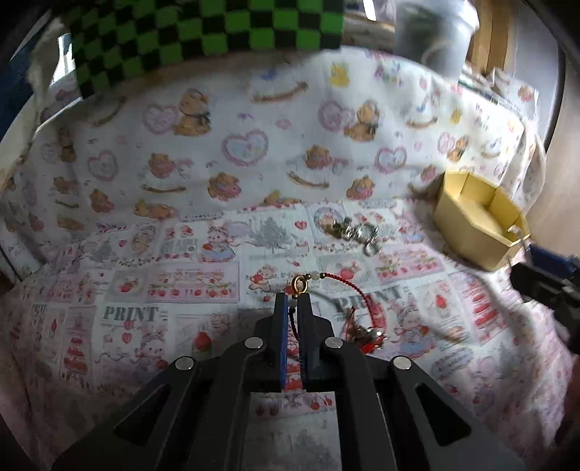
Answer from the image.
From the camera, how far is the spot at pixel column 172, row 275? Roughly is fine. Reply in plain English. Measured from the camera, the spot at pixel column 172, row 275 is 153 millimeters away.
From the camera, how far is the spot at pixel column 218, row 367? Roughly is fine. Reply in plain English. Measured from the camera, the spot at pixel column 218, row 367 is 63 millimeters away.
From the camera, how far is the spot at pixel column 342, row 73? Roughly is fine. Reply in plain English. Measured from the camera, the spot at pixel column 342, row 73 is 121 millimeters away.
